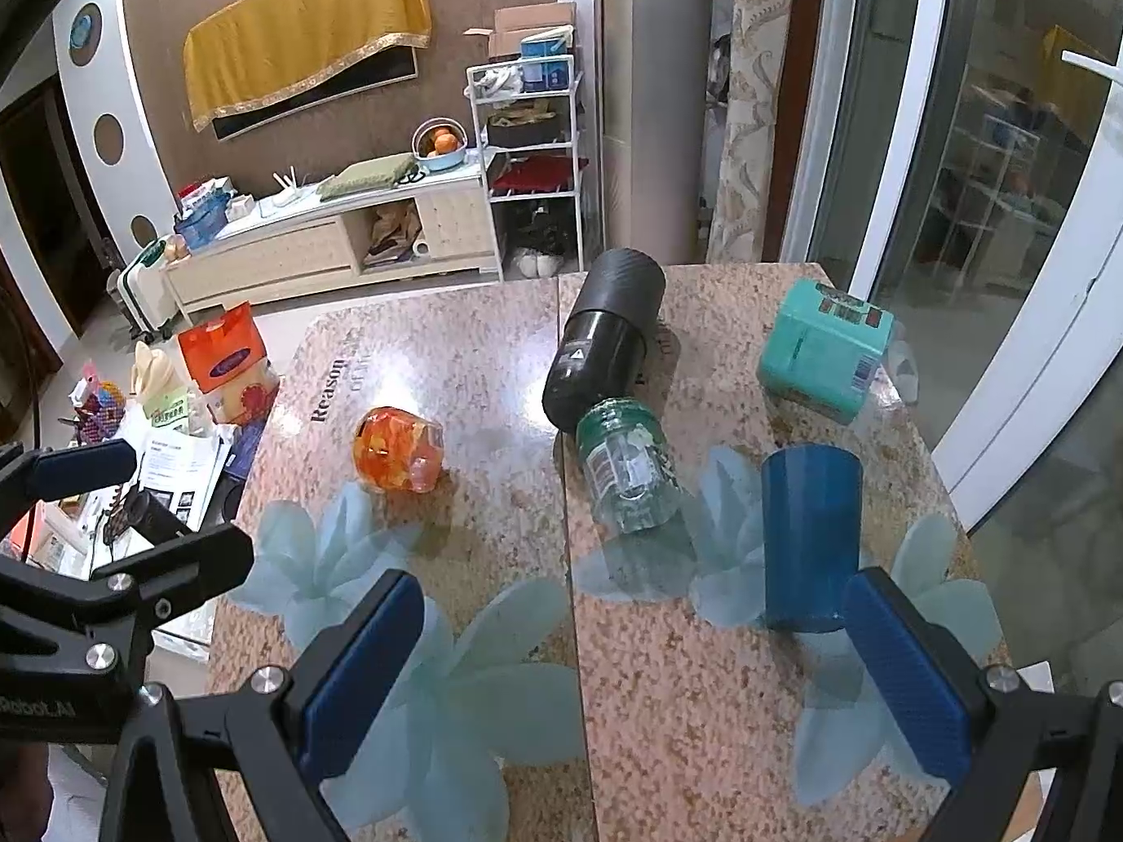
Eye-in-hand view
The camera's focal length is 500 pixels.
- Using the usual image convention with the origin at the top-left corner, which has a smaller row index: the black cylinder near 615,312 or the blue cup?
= the black cylinder
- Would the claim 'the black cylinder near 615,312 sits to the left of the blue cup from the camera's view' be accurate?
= yes
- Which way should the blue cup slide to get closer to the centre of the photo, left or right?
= left
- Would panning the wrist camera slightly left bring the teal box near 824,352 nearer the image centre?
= no
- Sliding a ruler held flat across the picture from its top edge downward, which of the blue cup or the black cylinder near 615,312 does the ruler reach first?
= the black cylinder
